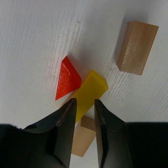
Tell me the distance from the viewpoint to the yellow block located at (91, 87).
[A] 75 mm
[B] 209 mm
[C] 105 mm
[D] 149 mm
[D] 149 mm
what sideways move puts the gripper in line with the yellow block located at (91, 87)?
6 mm right.
